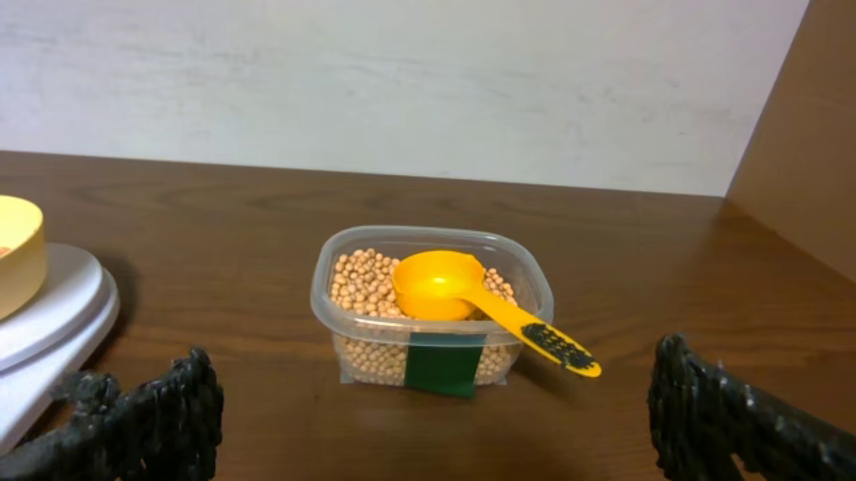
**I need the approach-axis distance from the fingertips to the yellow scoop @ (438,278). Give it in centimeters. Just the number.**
19.8

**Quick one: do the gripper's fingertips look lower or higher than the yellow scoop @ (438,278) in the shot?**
lower

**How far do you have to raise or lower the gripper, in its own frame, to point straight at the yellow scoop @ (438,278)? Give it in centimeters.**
down 8.4

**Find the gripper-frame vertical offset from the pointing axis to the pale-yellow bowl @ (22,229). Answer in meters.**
down 0.043

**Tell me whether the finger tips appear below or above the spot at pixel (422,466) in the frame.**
above

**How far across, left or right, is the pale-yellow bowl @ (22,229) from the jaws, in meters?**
left 0.270

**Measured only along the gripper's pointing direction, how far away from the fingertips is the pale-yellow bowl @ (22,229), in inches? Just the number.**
7.5

